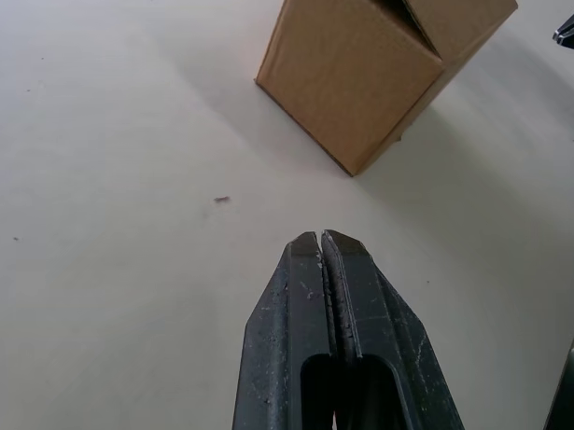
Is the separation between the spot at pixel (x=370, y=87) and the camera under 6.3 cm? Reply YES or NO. NO
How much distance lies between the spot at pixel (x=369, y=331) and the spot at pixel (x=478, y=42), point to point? 15.3 cm
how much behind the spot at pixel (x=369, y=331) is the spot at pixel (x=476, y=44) 9.4 cm
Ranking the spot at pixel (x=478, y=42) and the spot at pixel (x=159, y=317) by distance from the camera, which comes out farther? the spot at pixel (x=478, y=42)
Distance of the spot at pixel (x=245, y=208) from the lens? 15.4 cm
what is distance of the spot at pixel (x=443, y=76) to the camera 13.8 cm
